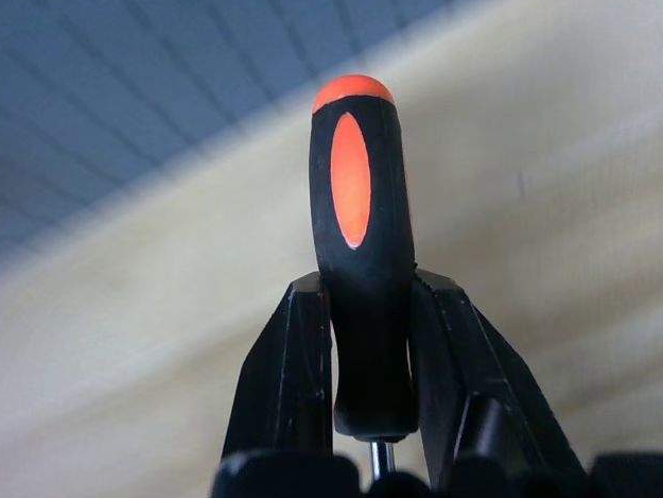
- Euclidean the screwdriver at 360,247–point 649,243: 122 mm
- point 363,126 camera depth: 94 mm
- the screwdriver at 360,247 depth (from camera): 91 mm
- dist point 363,126 to point 268,348: 53 mm
- point 405,50 depth: 218 mm
